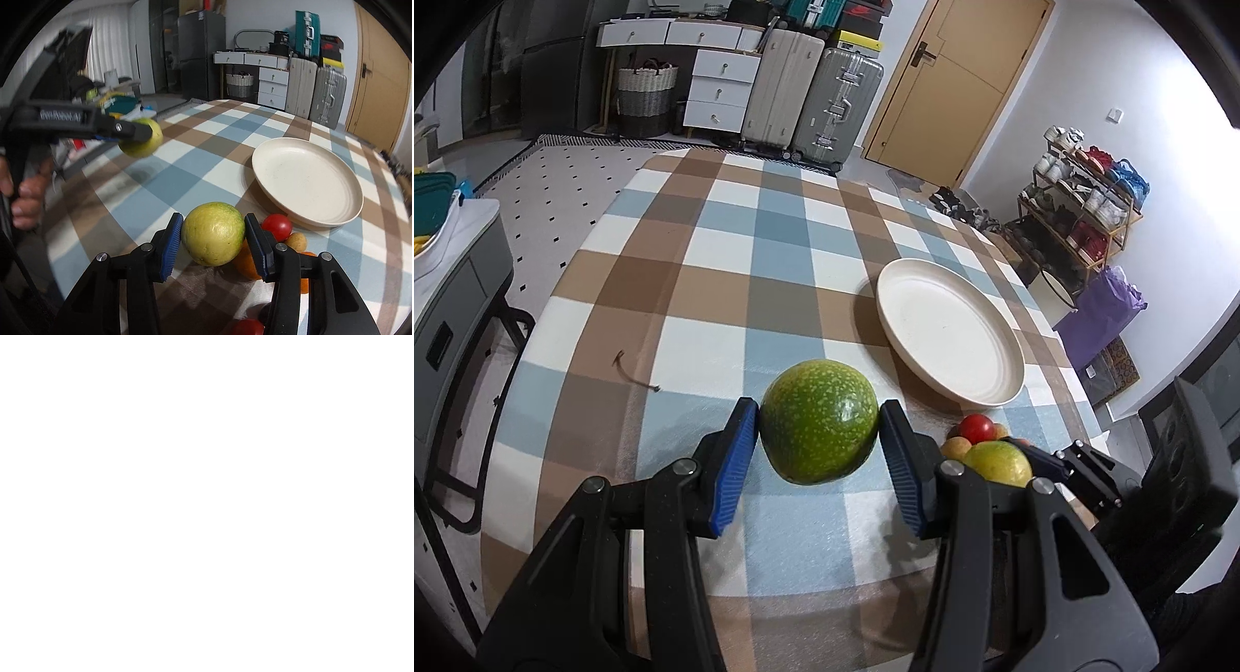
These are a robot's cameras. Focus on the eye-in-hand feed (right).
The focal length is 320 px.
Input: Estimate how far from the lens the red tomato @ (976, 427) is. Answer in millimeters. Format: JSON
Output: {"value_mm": 227}
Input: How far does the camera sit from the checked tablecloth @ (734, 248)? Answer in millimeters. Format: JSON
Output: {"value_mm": 310}
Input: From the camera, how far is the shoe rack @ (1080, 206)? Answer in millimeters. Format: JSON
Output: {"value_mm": 1098}
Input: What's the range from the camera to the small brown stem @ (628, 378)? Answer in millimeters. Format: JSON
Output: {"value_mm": 186}
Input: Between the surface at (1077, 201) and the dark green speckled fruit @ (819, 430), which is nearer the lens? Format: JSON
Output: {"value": "dark green speckled fruit @ (819, 430)"}
